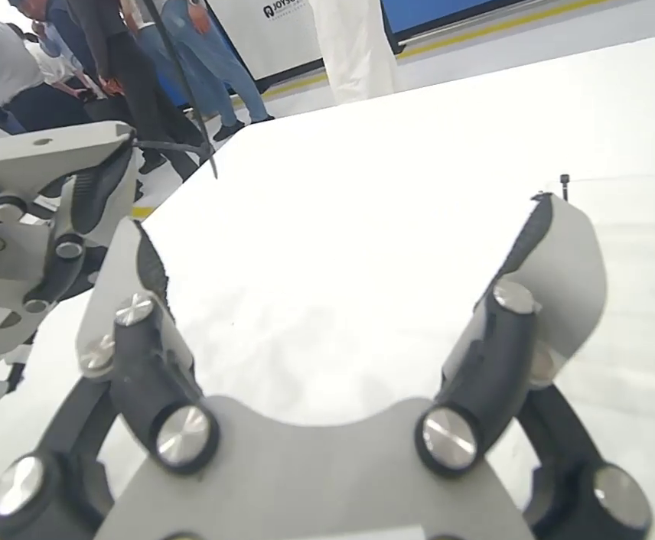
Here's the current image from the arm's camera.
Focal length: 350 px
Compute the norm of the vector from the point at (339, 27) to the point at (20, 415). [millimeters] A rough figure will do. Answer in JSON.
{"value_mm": 1108}
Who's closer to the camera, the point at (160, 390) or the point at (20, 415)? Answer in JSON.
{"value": "point at (160, 390)"}
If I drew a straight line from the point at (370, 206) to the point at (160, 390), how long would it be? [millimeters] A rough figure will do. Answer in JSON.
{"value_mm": 289}
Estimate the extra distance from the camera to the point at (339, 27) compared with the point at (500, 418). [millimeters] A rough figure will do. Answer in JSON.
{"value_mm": 871}
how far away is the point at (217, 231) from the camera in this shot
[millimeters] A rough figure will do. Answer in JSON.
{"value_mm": 443}
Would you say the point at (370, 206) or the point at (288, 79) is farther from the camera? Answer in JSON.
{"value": "point at (288, 79)"}
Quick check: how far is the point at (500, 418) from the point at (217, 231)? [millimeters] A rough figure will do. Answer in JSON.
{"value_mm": 420}
